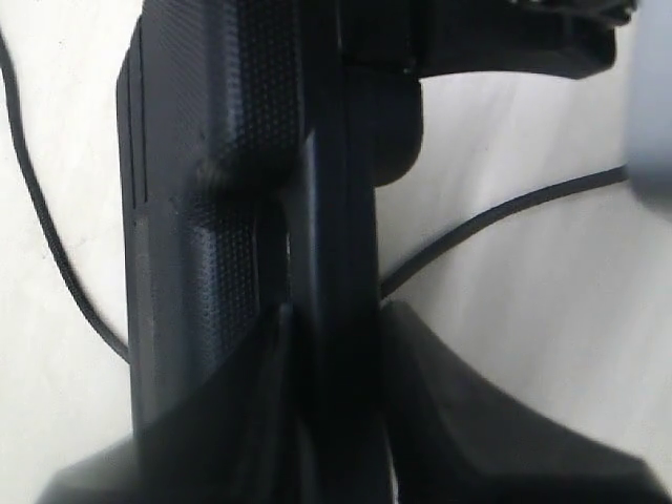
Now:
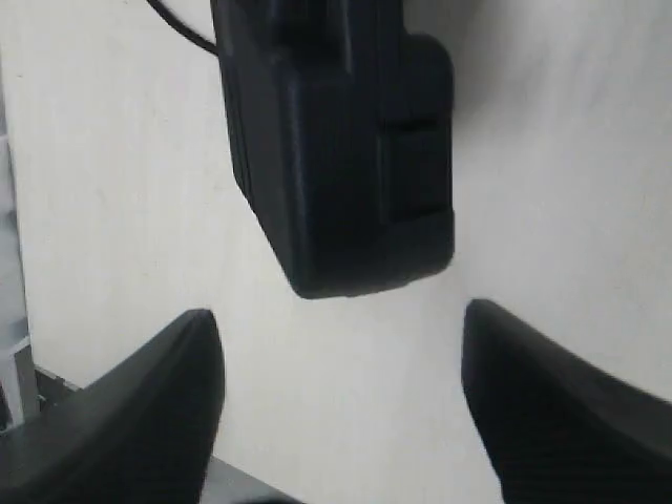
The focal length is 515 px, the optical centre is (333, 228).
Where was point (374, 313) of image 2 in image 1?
out of view
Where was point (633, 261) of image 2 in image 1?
out of view
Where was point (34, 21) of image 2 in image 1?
out of view
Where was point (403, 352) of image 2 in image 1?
out of view
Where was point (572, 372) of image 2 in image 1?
on the gripper
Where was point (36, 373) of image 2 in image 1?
out of view
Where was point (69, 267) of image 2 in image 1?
out of view
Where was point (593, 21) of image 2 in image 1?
[539, 398]
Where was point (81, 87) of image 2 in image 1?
out of view
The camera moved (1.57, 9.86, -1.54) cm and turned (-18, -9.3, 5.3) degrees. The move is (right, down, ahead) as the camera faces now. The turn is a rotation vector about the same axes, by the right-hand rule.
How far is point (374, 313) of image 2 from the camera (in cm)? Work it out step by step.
Same point in image 1: out of view, so can't triangulate
Depth by eye ≈ 38.7 cm
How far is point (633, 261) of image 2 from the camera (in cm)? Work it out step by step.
Same point in image 1: out of view, so can't triangulate
Depth by eye ≈ 29.7 cm
